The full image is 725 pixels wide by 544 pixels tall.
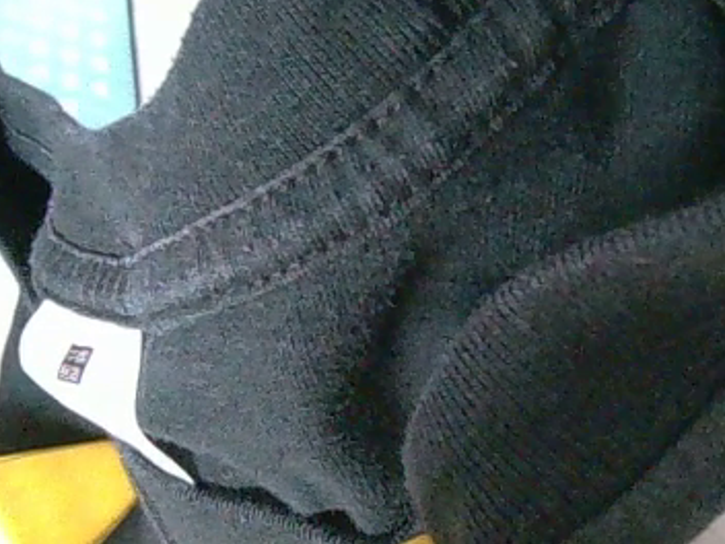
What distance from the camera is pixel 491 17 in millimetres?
85

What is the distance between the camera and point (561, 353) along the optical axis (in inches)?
2.78

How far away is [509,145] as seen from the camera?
0.291 feet

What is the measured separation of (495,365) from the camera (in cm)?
7.2

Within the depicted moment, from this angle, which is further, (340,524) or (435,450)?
(340,524)

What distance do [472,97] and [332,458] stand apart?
4.8cm

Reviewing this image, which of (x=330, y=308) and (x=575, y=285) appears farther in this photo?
(x=330, y=308)

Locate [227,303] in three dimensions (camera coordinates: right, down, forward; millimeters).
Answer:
(-16, 4, 104)

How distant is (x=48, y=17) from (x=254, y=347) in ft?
1.200

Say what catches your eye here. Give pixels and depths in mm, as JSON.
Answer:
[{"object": "white neck tag", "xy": [73, 361], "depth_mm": 121}]

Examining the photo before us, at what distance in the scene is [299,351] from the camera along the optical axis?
4.01 inches

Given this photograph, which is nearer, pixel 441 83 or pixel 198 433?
pixel 441 83

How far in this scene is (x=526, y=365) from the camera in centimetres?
7.1

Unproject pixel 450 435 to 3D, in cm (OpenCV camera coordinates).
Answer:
(0.8, 1.5, 7.5)

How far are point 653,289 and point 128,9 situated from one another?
0.438 m

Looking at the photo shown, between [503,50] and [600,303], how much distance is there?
3.2cm

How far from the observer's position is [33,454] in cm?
20.1

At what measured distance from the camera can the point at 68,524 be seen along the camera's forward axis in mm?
199
